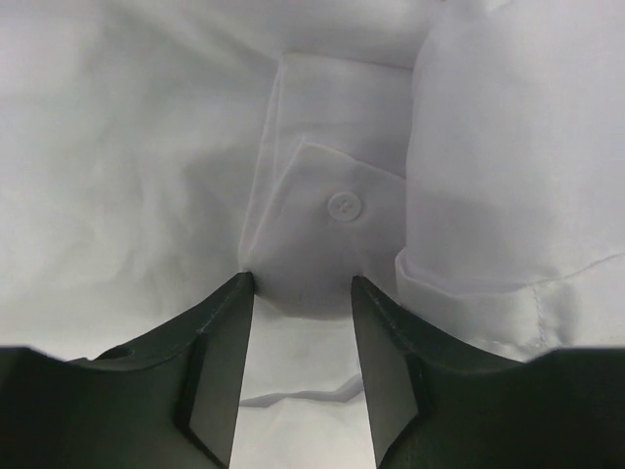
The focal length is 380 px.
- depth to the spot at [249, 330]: 6.0 inches
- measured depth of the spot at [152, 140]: 5.0 inches
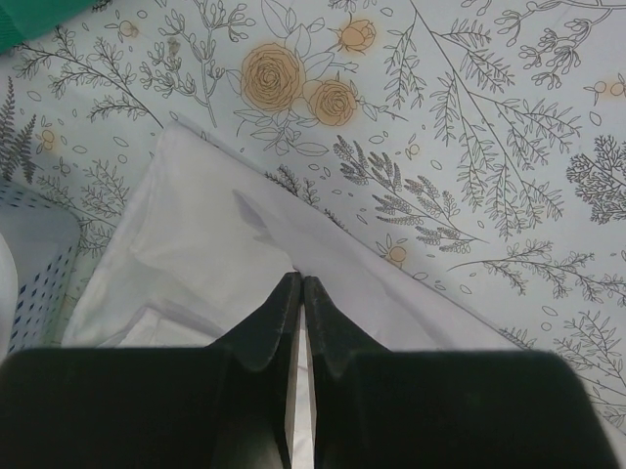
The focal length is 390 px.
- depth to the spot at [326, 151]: 9.5 inches
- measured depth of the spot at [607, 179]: 8.8 inches
